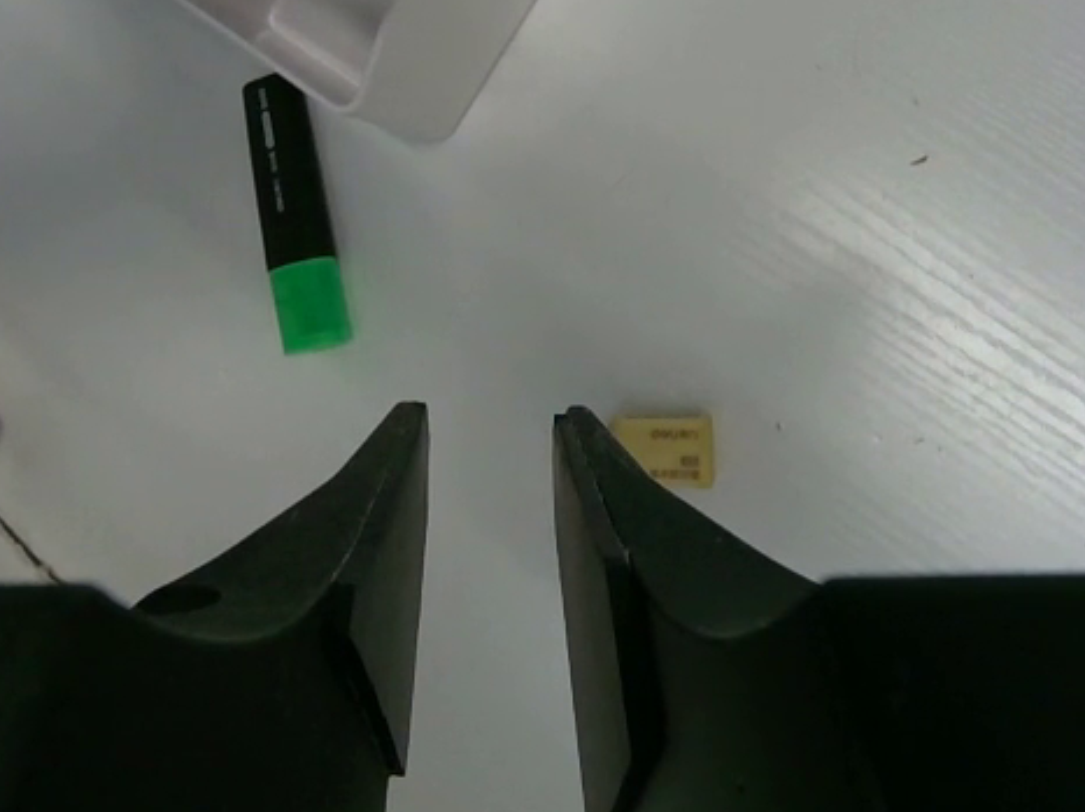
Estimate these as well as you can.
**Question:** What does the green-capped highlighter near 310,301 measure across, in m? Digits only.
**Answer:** 0.025

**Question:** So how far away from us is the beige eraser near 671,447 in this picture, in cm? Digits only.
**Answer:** 28.9

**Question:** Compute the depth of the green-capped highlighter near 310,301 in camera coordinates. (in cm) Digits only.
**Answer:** 32.9

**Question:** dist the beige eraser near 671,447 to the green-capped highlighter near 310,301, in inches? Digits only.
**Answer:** 5.4

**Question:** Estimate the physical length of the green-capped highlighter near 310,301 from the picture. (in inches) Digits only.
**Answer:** 4.0

